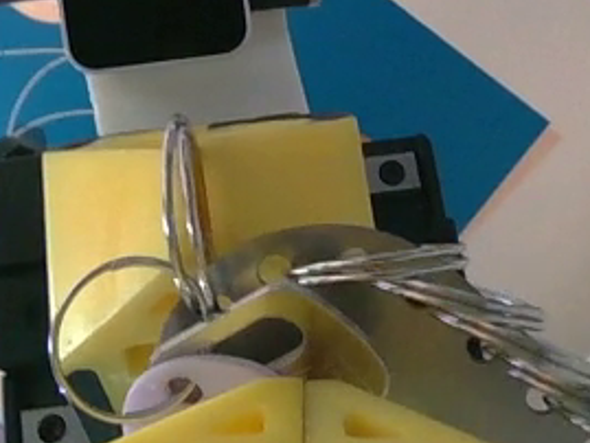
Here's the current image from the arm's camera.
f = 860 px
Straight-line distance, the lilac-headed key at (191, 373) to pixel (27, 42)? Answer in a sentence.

Between the lilac-headed key at (191, 373) and pixel (27, 42), the distance is 709 mm.

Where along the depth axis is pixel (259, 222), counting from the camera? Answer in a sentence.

The distance between the lens and pixel (259, 222) is 113 mm.

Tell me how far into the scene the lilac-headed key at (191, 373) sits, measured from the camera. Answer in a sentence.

The camera is separated from the lilac-headed key at (191, 373) by 108 mm.

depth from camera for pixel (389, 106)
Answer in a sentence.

Pixel (389, 106) sits 749 mm from the camera.

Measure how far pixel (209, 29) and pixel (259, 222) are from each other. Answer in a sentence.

Between pixel (209, 29) and pixel (259, 222), the distance is 91 mm.

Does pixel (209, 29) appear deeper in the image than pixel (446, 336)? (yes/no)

Yes

